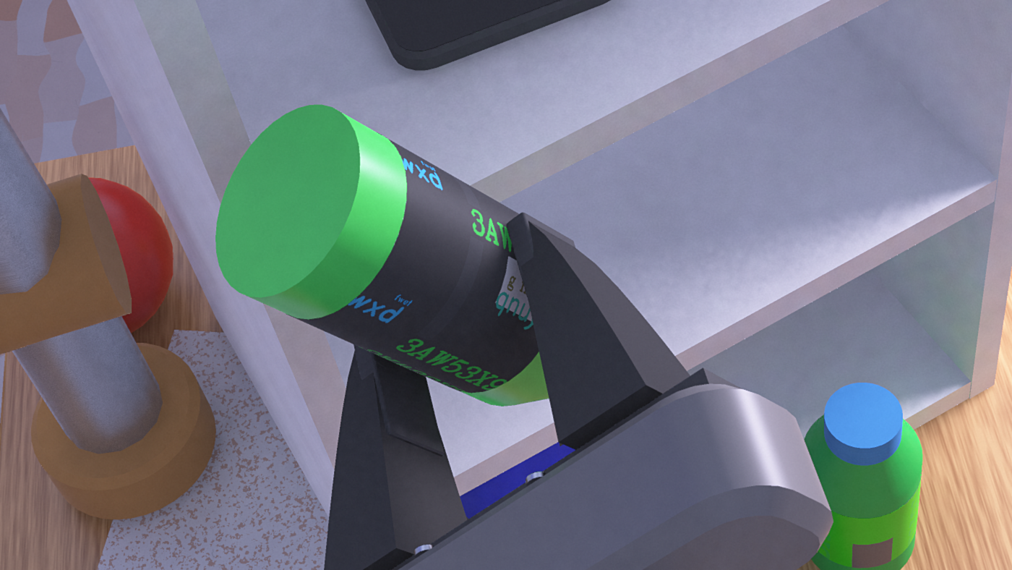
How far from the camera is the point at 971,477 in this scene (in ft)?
2.538

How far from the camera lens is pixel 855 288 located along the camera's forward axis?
823mm

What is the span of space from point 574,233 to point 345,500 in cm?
27.7

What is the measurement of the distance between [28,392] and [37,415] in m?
0.057

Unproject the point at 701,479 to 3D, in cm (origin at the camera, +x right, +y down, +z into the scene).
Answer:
(3.9, 3.9, 35.1)

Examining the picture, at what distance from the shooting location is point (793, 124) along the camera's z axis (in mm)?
703

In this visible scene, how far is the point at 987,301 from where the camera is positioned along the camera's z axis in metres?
0.738

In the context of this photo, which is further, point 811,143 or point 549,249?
point 811,143

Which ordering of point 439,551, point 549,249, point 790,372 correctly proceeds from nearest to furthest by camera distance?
point 439,551 < point 549,249 < point 790,372

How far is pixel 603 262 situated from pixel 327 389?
0.157m

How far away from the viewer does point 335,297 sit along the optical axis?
0.397 m

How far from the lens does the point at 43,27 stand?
2345 millimetres

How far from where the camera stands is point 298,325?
0.527 metres

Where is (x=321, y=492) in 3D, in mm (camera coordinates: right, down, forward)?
(-78, 88, 751)

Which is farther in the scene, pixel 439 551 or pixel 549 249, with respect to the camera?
pixel 549 249

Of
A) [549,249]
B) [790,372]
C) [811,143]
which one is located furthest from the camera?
[790,372]

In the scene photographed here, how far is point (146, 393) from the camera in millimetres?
794

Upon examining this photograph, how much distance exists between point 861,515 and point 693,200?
143 mm

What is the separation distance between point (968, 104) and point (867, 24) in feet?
0.212

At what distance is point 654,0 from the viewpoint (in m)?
0.557

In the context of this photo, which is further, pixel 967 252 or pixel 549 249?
pixel 967 252

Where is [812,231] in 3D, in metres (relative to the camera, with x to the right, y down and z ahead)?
(0.116, -0.020, 0.671)

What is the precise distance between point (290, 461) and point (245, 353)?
7.6 cm
